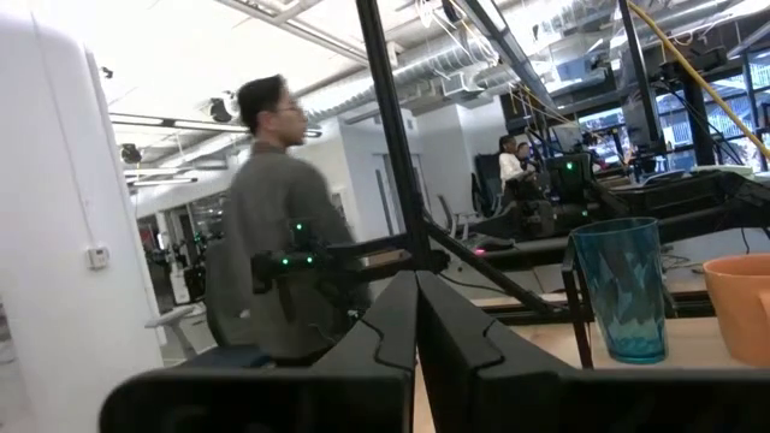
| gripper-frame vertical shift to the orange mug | 15.2 centimetres down |
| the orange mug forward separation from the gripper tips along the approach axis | 23.4 centimetres |
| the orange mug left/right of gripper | right |
